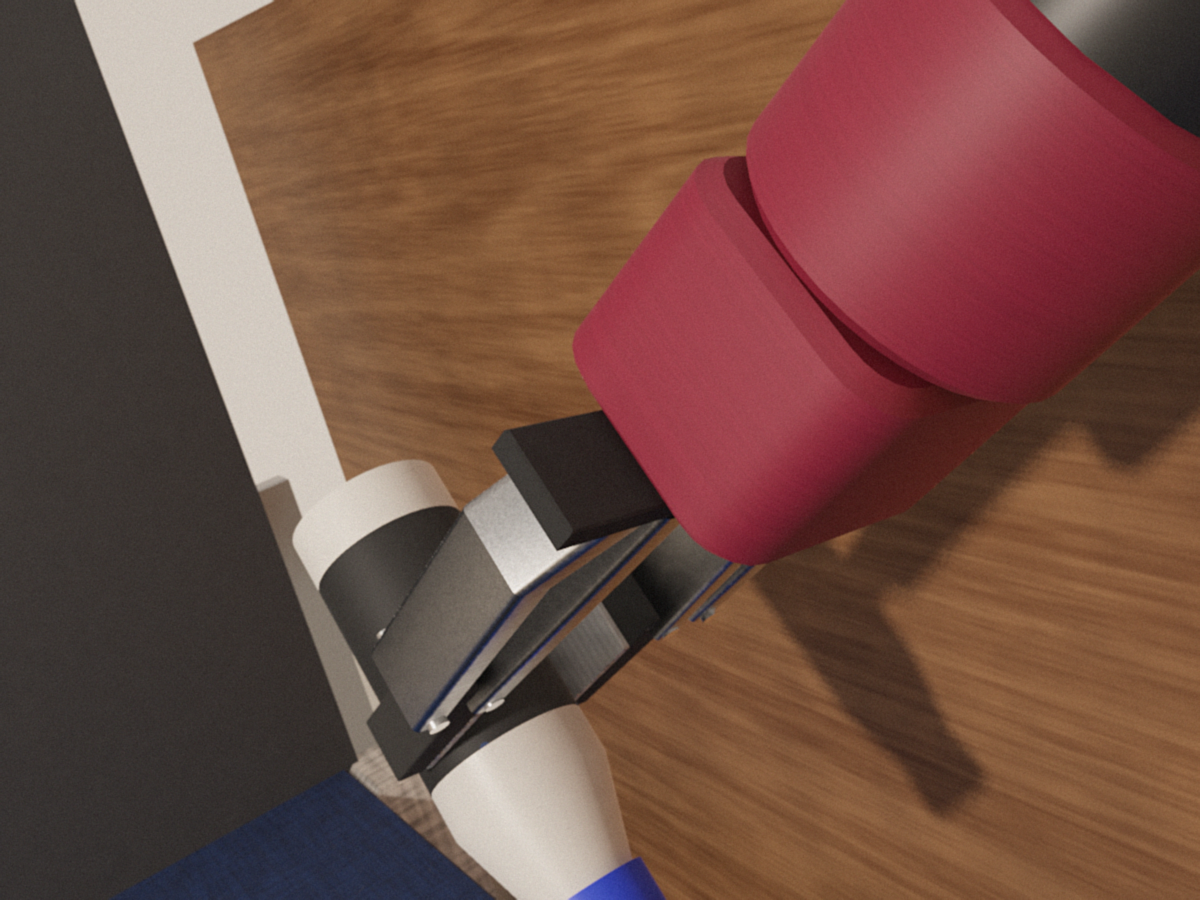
3D dist the surface at (x=403, y=683) to the surface at (x=1024, y=5) (centimetres) ... 17.1
distance between the surface at (x=511, y=714) and the surface at (x=1113, y=236) (centimetres) ... 18.2
dist the surface at (x=1145, y=799) to the surface at (x=195, y=601) (centimetres) ... 61.4
sensor-to-surface at (x=1024, y=5) distance (centimetres) ... 16.7
viewer distance to the surface at (x=1, y=659) (centimetres) ... 77.2
the surface at (x=1113, y=236) depth estimate (centimetres) ... 17.6
